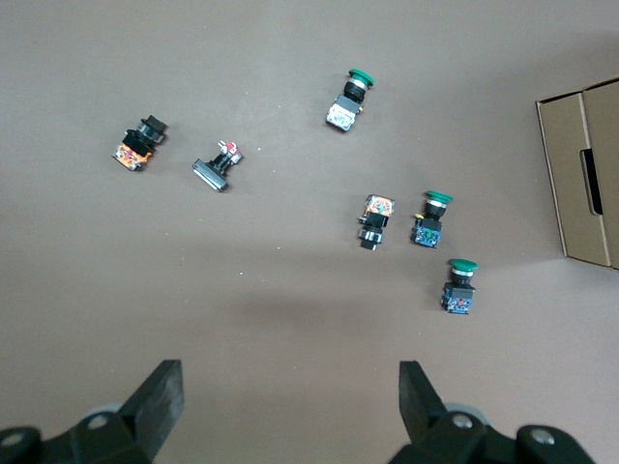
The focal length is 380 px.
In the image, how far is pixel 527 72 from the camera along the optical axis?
53.4 centimetres

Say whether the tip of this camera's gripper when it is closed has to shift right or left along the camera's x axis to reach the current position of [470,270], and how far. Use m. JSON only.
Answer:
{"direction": "right", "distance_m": 0.240}

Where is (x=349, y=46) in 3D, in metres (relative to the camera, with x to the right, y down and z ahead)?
(0.052, -0.260, 0.518)

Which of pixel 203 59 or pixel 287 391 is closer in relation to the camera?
pixel 203 59

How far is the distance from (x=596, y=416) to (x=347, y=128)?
2.042 feet

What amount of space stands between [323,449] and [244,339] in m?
0.23

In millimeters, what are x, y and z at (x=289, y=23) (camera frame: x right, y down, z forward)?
(-31, -288, 510)

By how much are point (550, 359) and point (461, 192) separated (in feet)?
1.02

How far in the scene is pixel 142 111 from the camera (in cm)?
51.6

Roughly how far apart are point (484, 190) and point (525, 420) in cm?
38.8

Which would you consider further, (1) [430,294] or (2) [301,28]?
(1) [430,294]

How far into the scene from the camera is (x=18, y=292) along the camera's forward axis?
21.34 inches

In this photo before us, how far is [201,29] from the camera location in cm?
50.5

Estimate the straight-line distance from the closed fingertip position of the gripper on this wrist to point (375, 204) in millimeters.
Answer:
389

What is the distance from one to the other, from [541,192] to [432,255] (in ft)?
0.62

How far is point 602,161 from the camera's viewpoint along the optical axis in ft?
1.52

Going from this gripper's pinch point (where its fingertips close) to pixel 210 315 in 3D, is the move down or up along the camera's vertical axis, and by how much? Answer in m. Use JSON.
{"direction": "down", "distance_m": 0.063}

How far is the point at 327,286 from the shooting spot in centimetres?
56.3

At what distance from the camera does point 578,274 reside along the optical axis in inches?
22.82

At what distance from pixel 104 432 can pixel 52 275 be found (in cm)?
54.3

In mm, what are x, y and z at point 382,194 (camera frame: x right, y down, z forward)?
(103, -57, 548)

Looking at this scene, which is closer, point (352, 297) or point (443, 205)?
point (443, 205)

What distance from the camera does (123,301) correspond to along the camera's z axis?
551 mm

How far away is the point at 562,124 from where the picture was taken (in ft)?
1.66

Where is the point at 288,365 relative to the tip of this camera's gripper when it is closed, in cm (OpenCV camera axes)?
(-2.5, 14.5, 41.4)
